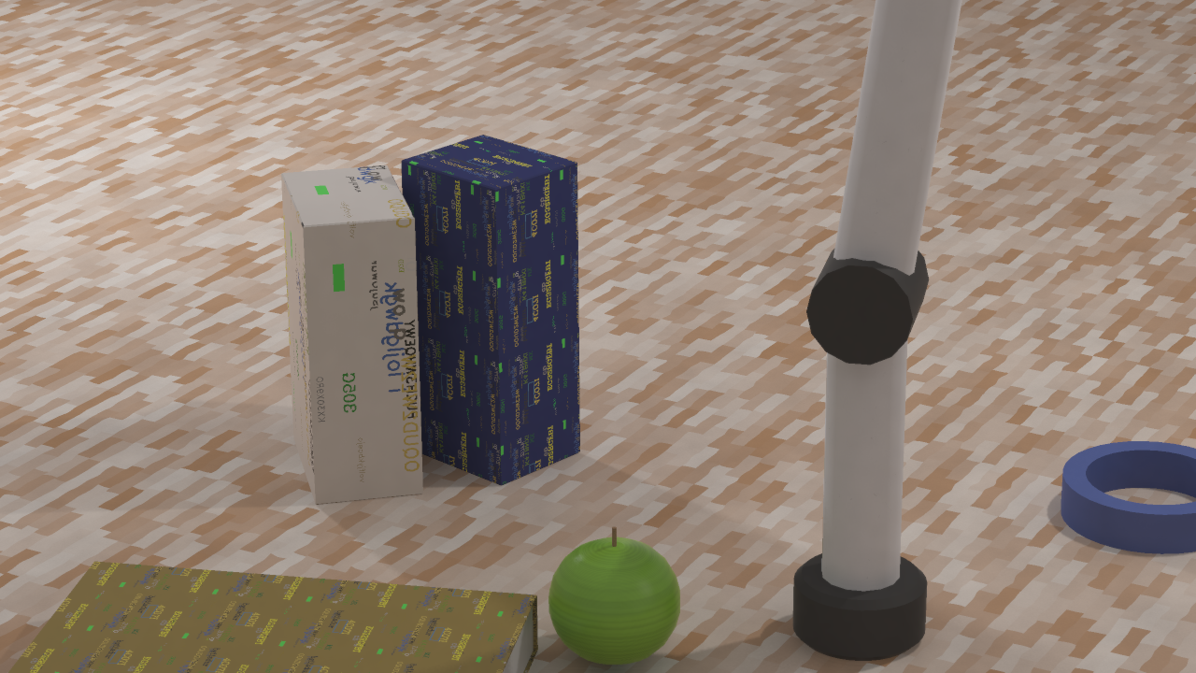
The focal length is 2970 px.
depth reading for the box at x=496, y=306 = 5.6 feet.
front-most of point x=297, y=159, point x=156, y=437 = Point x=156, y=437.
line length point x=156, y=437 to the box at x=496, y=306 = 0.8 feet.
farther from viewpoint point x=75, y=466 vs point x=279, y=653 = Point x=75, y=466.
